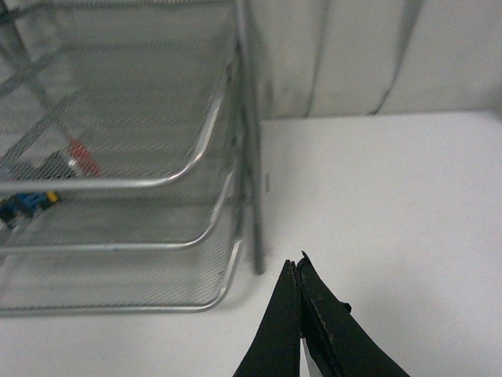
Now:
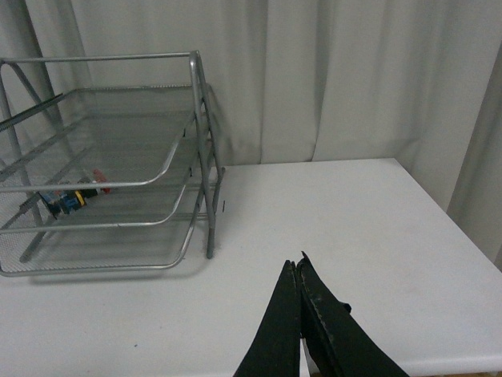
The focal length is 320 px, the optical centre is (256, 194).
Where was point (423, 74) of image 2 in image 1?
out of view
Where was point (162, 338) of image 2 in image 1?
out of view
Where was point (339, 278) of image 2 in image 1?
[467, 315]
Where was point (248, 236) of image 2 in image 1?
[311, 234]
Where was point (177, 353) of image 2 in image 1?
out of view
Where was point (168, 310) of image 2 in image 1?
[206, 372]
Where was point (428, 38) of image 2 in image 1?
out of view
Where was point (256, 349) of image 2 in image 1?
on the gripper
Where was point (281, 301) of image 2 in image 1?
on the gripper
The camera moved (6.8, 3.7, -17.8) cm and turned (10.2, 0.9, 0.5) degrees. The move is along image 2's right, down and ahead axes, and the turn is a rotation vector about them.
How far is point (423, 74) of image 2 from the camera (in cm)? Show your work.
Match in image 1: out of view, so can't triangulate
Depth ≈ 61.1 cm
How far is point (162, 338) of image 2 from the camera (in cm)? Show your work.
Match in image 1: out of view, so can't triangulate
Depth ≈ 36.6 cm
